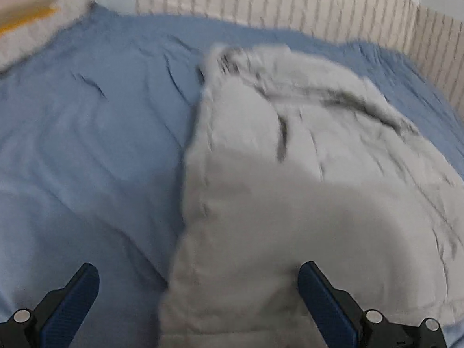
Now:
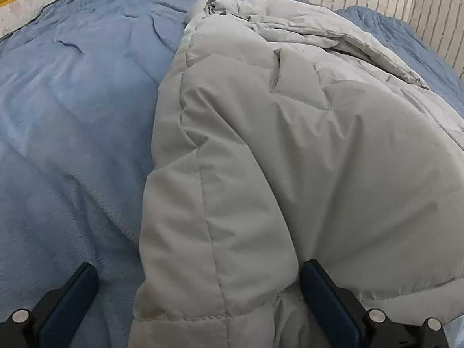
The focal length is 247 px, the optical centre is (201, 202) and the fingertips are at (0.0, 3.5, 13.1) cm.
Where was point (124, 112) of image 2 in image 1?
[152, 171]
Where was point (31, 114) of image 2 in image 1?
[65, 162]
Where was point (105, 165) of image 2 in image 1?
[139, 220]
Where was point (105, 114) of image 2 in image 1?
[135, 171]
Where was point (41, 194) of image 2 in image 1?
[83, 238]
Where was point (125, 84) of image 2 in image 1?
[150, 140]
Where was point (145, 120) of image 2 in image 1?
[171, 181]
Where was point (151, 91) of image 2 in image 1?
[174, 151]
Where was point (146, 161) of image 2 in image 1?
[175, 219]
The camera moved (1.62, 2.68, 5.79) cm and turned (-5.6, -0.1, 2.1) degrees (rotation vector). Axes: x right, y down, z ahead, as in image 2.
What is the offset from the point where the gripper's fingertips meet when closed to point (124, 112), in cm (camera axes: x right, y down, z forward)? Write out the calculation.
Match in image 1: (152, 171)
Lens distortion: too large to triangulate
Estimated depth ≈ 22.5 cm
Right of the camera ≈ -7.6 cm
Down from the camera ≈ -8.9 cm
From the fingertips = (right, down, depth) − fingertips = (-7.6, -8.9, 22.5) − (0.0, 3.5, 13.1) = (-7.6, -12.4, 9.4) cm
Would closing now pinch that exact spot? no
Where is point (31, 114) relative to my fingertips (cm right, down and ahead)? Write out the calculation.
Match in image 1: (65, 162)
Lens distortion: too large to triangulate
Estimated depth ≈ 22.9 cm
Right of the camera ≈ -20.3 cm
Down from the camera ≈ -10.4 cm
From the fingertips = (right, down, depth) − fingertips = (-20.3, -10.4, 22.9) − (0.0, 3.5, 13.1) = (-20.3, -13.9, 9.8) cm
Would closing now pinch that exact spot? no
